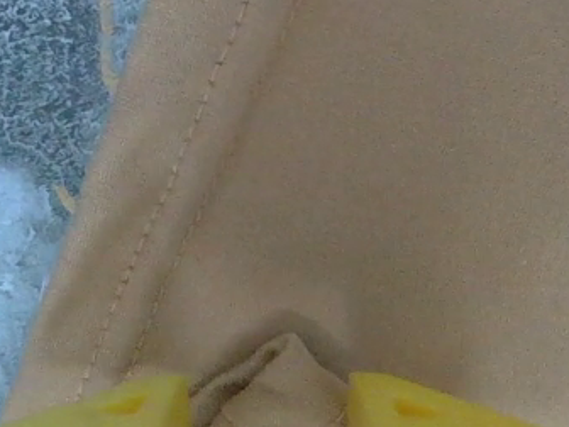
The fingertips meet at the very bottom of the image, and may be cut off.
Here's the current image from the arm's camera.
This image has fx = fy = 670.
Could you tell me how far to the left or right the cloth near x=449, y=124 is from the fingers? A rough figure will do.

right 1in

